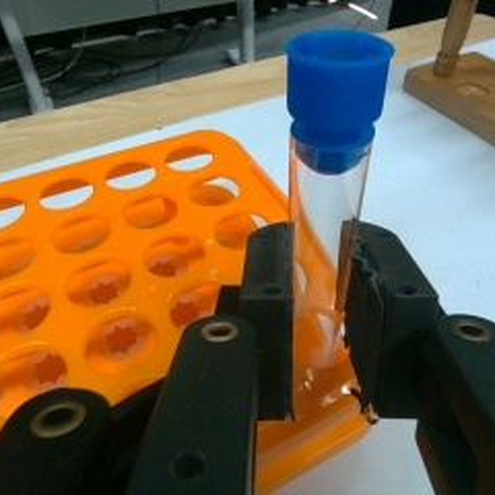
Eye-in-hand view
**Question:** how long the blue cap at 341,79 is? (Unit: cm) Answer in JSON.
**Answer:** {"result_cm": 1.9}

